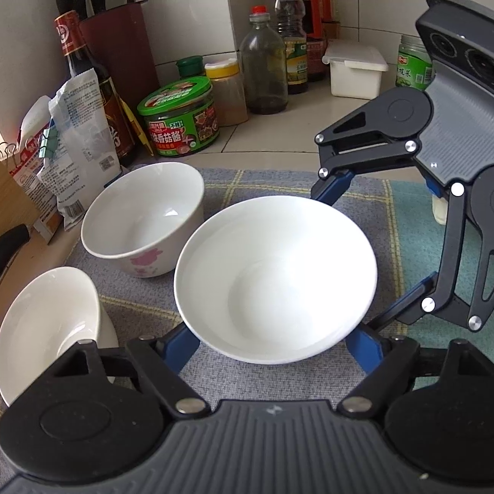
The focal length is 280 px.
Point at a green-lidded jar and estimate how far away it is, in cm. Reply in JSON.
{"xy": [178, 114], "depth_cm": 29.6}
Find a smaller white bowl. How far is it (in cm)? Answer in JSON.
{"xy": [58, 311], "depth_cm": 17.3}
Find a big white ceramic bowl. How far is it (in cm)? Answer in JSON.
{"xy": [276, 278], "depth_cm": 18.2}
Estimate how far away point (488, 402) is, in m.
0.048
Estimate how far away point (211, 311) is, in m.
0.153
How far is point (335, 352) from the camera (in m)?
0.168
